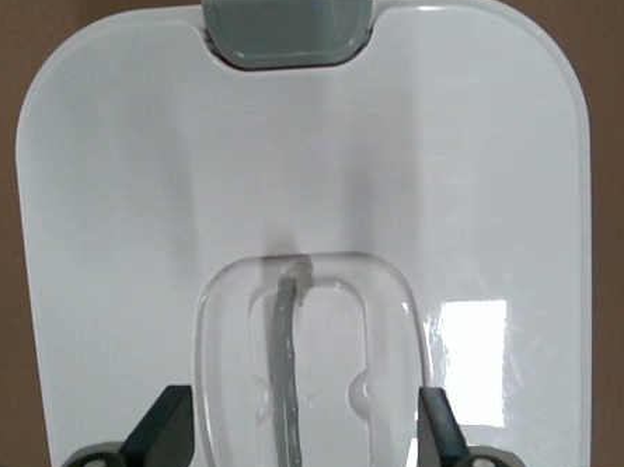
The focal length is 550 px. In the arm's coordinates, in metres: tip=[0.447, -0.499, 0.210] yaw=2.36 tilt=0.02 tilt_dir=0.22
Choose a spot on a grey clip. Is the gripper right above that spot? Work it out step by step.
Grey clip: pixel (289, 20)
Where the gripper would land: (315, 358)
Error right in the picture ≈ -0.006 m
Error up in the picture ≈ 0.134 m
Picture right, in the arm's axes = (cos(yaw), sin(yaw)) = (cos(2.36), sin(2.36)) = (-0.710, 0.704)
Picture up, in the arm's axes = (-sin(yaw), cos(yaw)) = (-0.704, -0.710)
Move = error right × picture right + error up × picture up = -0.006 × (-0.710, 0.704) + 0.134 × (-0.704, -0.710) = (-0.090, -0.099) m
Target = tip + move = (0.447, -0.499) + (-0.090, -0.099) = (0.357, -0.598) m
Length of the move = √((-0.090)² + (-0.099)²) = 0.134 m
Lined up (within 0.02 m)? 0.134 ≥ 0.02, so no
